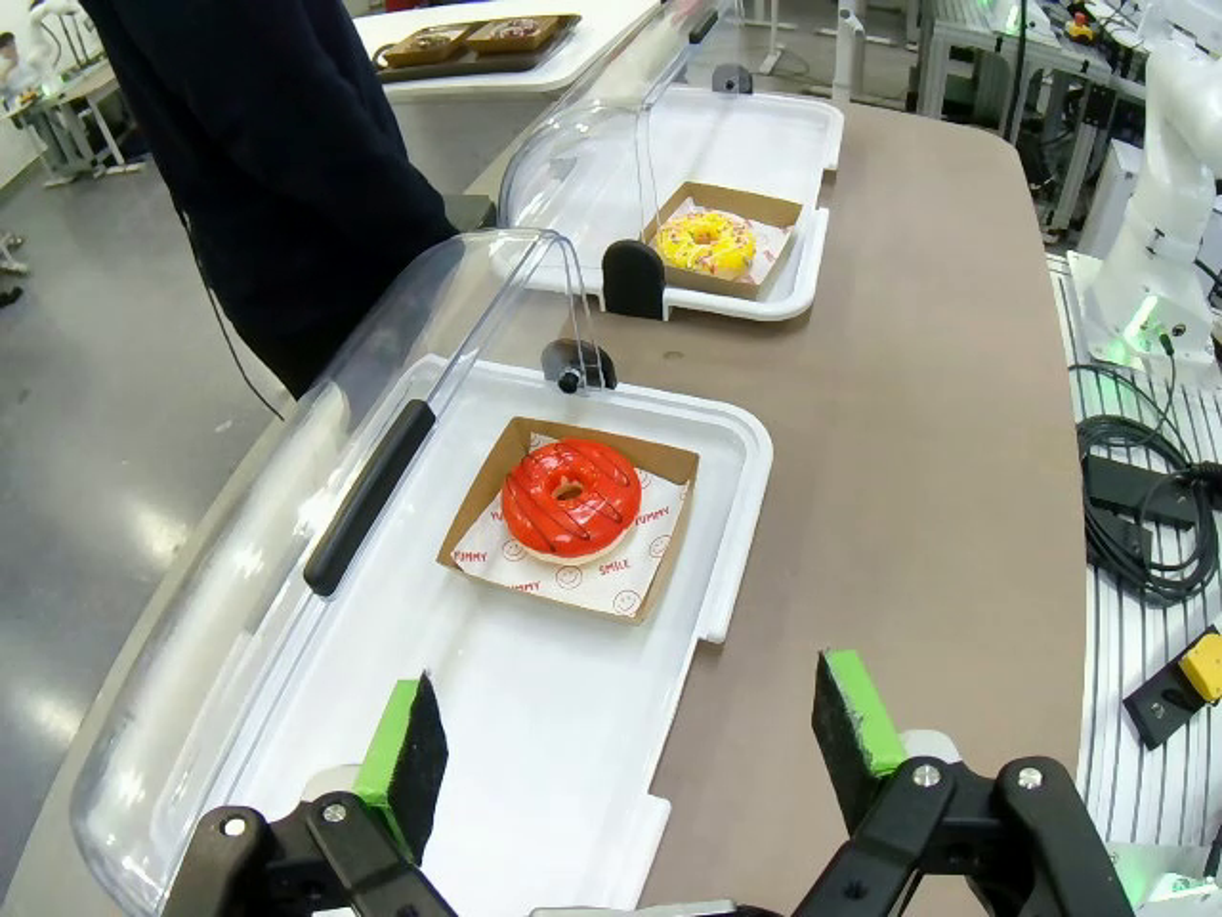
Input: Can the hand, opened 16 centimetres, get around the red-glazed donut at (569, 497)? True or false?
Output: true
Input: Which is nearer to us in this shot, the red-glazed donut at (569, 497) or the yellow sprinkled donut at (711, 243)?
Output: the red-glazed donut
